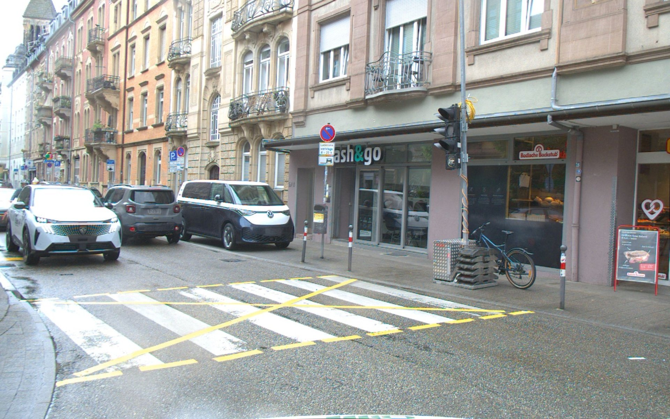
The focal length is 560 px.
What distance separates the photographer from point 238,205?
1569 centimetres

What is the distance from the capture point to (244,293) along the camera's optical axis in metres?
9.03

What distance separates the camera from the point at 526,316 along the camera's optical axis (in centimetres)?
800

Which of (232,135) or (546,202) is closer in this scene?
(546,202)

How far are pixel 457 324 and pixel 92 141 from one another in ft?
141

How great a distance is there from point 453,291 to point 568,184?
3.61m

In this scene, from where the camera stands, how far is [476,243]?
1101 centimetres

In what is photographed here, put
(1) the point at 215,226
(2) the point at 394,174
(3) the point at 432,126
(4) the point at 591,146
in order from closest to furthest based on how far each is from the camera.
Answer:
(4) the point at 591,146 → (3) the point at 432,126 → (1) the point at 215,226 → (2) the point at 394,174

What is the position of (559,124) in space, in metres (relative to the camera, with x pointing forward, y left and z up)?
(10.72, -4.17, 1.47)

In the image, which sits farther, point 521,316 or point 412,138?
point 412,138

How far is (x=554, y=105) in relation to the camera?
11.8 metres

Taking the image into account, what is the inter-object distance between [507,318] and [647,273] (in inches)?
155

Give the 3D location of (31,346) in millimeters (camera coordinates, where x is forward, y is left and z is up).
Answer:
(5763, 3157, -1368)

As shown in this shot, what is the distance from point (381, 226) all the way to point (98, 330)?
34.7 ft

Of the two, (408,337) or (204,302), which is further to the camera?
(204,302)

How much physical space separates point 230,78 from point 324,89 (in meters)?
7.23

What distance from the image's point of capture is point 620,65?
35.4 feet

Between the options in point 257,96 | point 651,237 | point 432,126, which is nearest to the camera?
point 651,237

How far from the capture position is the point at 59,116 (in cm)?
5334

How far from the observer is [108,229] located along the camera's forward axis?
12134mm

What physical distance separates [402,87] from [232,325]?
10947 mm

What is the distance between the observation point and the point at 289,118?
20.7 metres

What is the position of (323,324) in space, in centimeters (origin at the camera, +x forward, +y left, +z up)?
(708, 22, -141)
